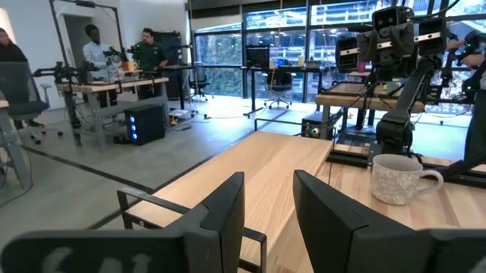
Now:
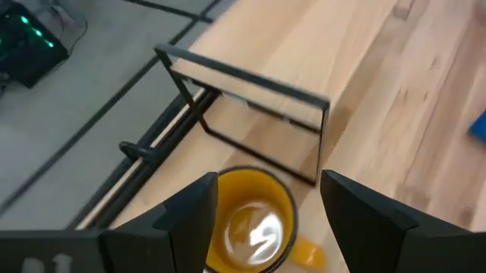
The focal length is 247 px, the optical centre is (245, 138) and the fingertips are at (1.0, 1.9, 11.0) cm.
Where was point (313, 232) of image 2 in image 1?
out of view
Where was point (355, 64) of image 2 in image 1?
[285, 218]
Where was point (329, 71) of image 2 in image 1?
[267, 219]
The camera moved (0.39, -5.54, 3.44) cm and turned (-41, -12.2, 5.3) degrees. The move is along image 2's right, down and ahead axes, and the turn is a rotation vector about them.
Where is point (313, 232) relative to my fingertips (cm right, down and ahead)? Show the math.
Match in image 1: out of view, so can't triangulate
Depth ~ 31.4 cm
Right of the camera = (x - centre x) * depth / focal length = (313 - 245) * 31.4 / 247 = 8.6 cm
Down from the camera = (y - centre y) * depth / focal length = (232 - 138) * 31.4 / 247 = 11.9 cm
From the fingertips = (right, down, depth) - fingertips = (8.6, 11.9, 31.4) - (1.0, 1.9, 11.0) = (7.6, 10.0, 20.4) cm
Between the fingers? no
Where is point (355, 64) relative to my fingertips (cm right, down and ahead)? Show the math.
Match in image 1: (285, 218)
Lens distortion: small
Without the rotation = (285, 218) rotated by (41, 12.2, -5.3) degrees = (346, 24)
Shift in y = 24 - 64 = -40 px
Pixels from centre = 24 - 138 = -114 px
Depth = (focal length * move down - pixels from centre * move ahead) / shift = (247 * (-5.54) - (-114) * 3.44) / (-40) = (-1368.38 - (-392.16)) / (-40) = -976.22 / (-40) = 24.4 cm
Right of the camera ~ 11.0 cm
Down from the camera ~ -7.5 cm
From the fingertips = (right, down, depth) - fingertips = (11.0, -7.5, 24.4) - (1.0, 1.9, 11.0) = (10.0, -9.4, 13.4) cm
Between the fingers? no
